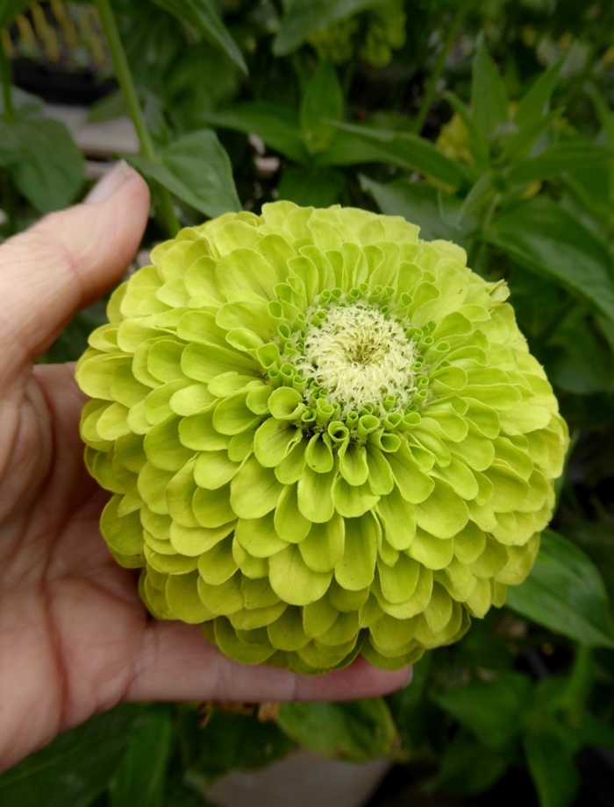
> What's the minimum gripper opening that fits around the green zinnia flower? I need it in mm.
102 mm
> The pale yellow disc floret — how wide is it in reality? I need it in mm.
25 mm
> What's the camera depth reading for the green zinnia flower? I need it in mm.
198 mm
> what depth is the green leaf @ (x=409, y=152) at
I need it in mm.
244 mm
